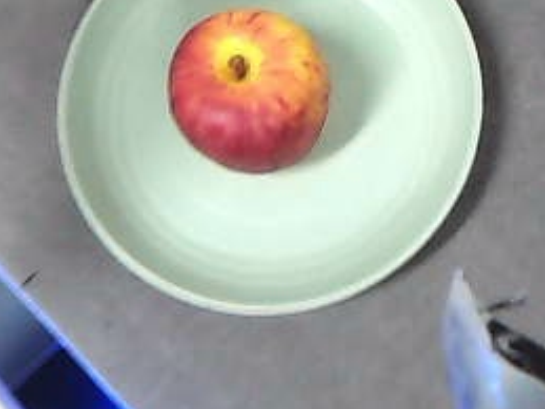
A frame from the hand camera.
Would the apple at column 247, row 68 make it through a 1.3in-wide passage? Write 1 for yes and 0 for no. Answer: 0
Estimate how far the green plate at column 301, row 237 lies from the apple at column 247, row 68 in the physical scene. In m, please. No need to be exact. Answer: 0.09m.
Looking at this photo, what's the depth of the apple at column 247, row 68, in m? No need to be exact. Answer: 0.40m.
